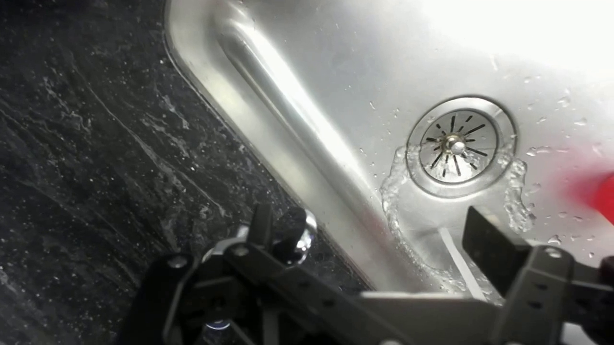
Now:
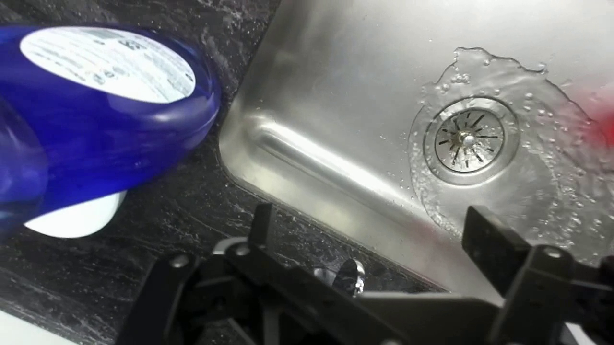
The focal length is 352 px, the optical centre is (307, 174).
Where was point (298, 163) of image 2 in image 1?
[264, 93]
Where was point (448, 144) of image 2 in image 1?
[434, 144]
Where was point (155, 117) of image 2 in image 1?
out of view
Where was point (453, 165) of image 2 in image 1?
[430, 168]
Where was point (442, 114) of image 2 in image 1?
[444, 105]
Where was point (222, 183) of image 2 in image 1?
[156, 55]
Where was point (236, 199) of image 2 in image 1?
[168, 89]
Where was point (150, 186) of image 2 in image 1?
[39, 15]
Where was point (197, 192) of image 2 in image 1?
[112, 55]
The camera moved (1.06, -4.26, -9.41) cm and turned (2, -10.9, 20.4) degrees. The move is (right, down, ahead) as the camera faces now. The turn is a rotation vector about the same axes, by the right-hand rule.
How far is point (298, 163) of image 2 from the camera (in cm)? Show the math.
Same point in image 1: (264, 93)
Lens distortion: small
Corrected for the turn = (264, 93) rotated by (-2, 10.9, -20.4) degrees = (307, 114)
Disparity in y = 114 - 163 = -49 px
Pixels from centre = 114 - 174 = -60 px
Depth = (focal length * move down - pixels from centre * move ahead) / disparity = (352 * (-4.26) - (-60) * (-9.41)) / (-49) = (-1499.52 - 564.6) / (-49) = -2064.12 / (-49) = 42.1 cm
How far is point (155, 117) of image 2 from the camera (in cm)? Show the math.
Same point in image 1: out of view, so can't triangulate
Depth: about 17.0 cm
